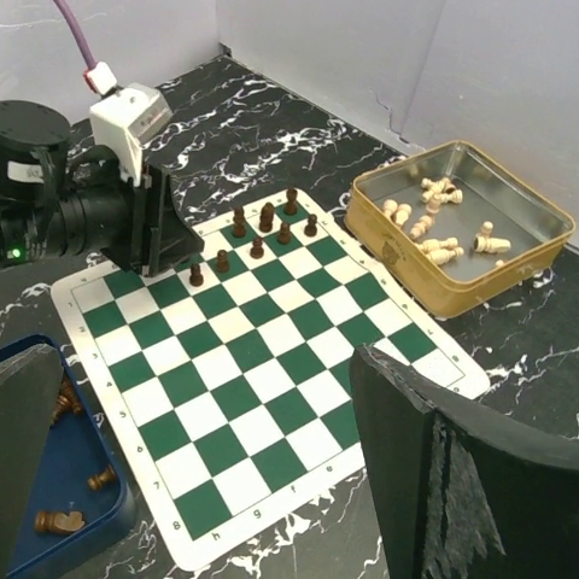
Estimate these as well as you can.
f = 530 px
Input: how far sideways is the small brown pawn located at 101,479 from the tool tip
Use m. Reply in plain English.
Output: The arm's lateral step to align the jaws with the small brown pawn located at 101,479 is 0.093 m left.
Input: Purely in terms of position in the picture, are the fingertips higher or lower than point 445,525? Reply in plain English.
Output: In the picture, the fingertips appear higher than point 445,525.
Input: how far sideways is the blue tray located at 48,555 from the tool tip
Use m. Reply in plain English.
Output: The arm's lateral step to align the jaws with the blue tray located at 48,555 is 0.117 m left.
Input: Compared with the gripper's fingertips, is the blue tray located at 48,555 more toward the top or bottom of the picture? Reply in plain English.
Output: The blue tray located at 48,555 is closer to the bottom edge than the gripper's fingertips.
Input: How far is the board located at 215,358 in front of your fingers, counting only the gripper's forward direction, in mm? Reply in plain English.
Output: Along the tool axis, the board located at 215,358 sits beyond the tool tip by 201 mm.
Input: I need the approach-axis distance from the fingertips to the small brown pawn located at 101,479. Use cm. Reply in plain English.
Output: Measured along the approach axis, the fingertips are short of the small brown pawn located at 101,479 by 7.4 cm.
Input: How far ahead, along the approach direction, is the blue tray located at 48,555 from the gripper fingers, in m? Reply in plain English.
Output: Along the gripper's pointing direction, the blue tray located at 48,555 lies ahead of the fingertips by 0.012 m.
